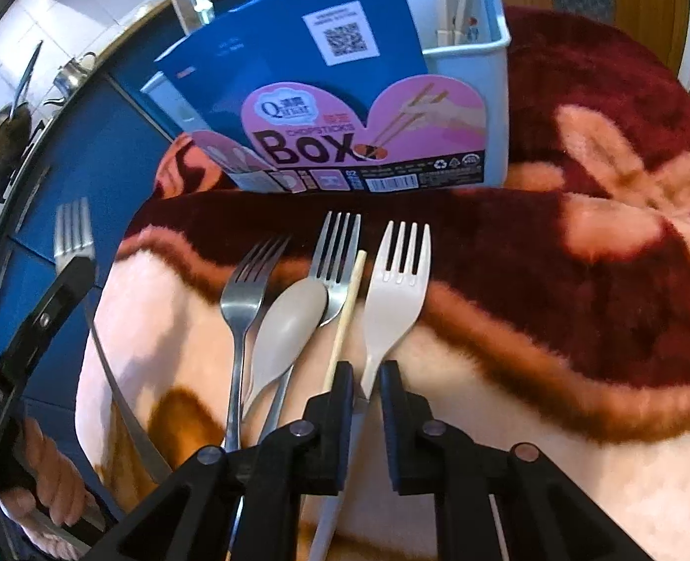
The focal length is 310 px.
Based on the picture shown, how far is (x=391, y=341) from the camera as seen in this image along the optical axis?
0.121m

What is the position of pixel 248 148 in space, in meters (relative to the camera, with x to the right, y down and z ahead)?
(-0.052, -0.071, 0.147)

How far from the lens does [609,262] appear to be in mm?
96

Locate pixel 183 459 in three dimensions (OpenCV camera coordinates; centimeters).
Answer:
(-10.0, 10.5, 14.1)

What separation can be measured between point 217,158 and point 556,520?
0.224 meters

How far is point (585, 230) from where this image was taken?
106 mm

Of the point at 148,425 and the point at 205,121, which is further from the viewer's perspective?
the point at 148,425

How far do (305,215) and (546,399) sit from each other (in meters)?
0.151

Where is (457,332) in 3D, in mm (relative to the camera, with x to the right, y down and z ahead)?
(45, 21, 115)

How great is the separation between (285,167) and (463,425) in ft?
0.498

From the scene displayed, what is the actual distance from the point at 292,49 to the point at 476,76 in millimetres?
68

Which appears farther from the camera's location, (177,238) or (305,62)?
(177,238)

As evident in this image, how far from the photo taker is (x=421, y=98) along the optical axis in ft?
0.320

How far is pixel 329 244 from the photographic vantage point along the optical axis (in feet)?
0.481

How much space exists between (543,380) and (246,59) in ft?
0.560

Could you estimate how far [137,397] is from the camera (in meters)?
0.177

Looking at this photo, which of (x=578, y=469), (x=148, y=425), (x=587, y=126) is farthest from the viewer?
(x=148, y=425)

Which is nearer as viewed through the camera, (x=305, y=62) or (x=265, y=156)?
(x=305, y=62)

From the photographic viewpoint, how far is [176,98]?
0.125 m

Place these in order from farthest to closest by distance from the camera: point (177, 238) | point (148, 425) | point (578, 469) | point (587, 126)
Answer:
1. point (177, 238)
2. point (148, 425)
3. point (587, 126)
4. point (578, 469)

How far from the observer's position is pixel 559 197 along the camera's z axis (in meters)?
0.117

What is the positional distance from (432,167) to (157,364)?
21.2 cm

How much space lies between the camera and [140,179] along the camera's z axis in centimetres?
54.4
